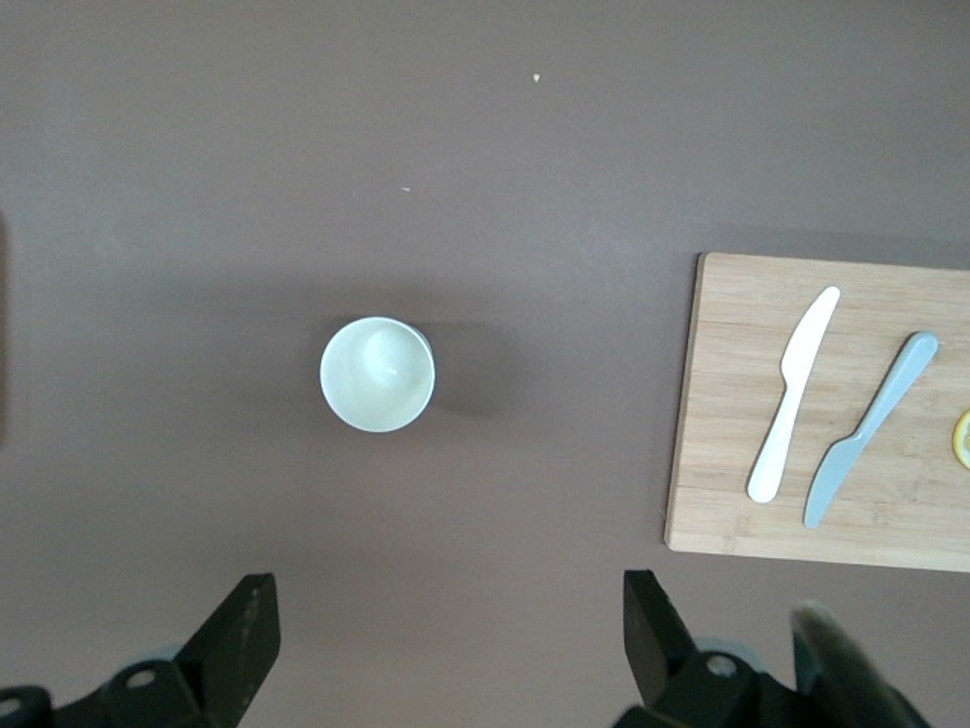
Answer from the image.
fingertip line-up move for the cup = left 3 in, then up 1 in
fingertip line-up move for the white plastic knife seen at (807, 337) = right 10 in, then up 2 in
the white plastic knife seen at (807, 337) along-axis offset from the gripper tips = 11 in
